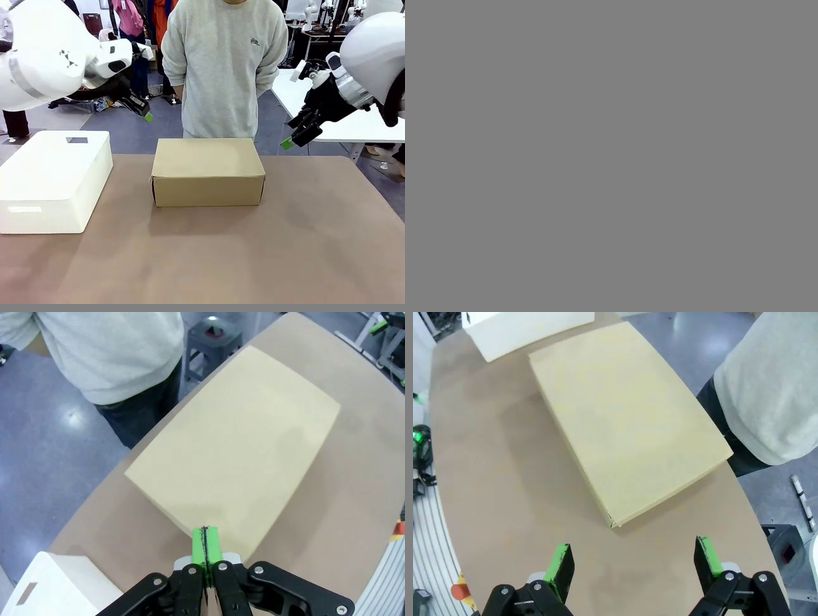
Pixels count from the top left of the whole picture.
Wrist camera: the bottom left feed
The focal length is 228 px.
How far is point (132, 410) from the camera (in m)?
0.63
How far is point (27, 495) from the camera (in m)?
1.29
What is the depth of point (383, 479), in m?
0.45
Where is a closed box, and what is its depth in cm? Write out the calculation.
Position in the image: (240, 451)
Endpoints: (181, 409), (294, 491)
Apparent span = sqrt((294 - 181)^2 + (491 - 409)^2) = 140 px
Physical span: about 21.4 cm
Depth = focal length * physical span / apparent span = 228 * 21.4 / 140 = 34.9 cm
